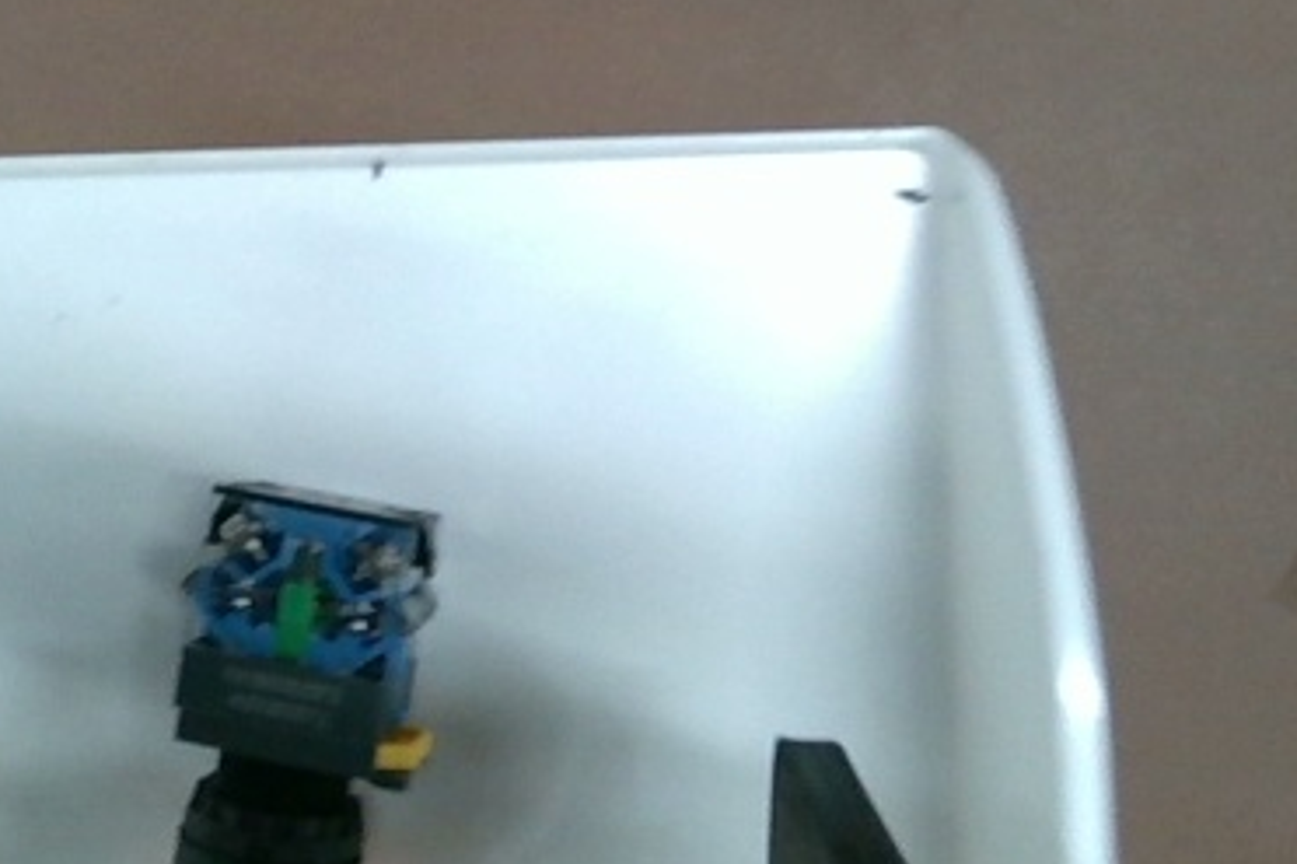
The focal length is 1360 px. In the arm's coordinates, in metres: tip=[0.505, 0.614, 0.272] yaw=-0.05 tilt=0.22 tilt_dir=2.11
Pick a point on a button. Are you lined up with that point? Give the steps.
Button: pixel (284, 750)
Going straight down, the gripper lands at: (457, 645)
Offset right in the picture ≈ -0.023 m
Offset up in the picture ≈ -0.010 m
Picture right, in the arm's axes = (cos(yaw), sin(yaw)) = (cos(-0.05), sin(-0.05)) = (0.999, -0.050)
Picture up, in the arm's axes = (-sin(yaw), cos(yaw)) = (0.050, 0.999)
Move = offset right × picture right + offset up × picture up = -0.023 × (0.999, -0.050) + (-0.010) × (0.050, 0.999) = (-0.023, -0.009) m
Target = tip + move = (0.505, 0.614) + (-0.023, -0.009) = (0.482, 0.605) m
Length of the move = √((-0.023)² + (-0.009)²) = 0.025 m
Lined up (within 0.02 m)? 0.025 ≥ 0.02, so no
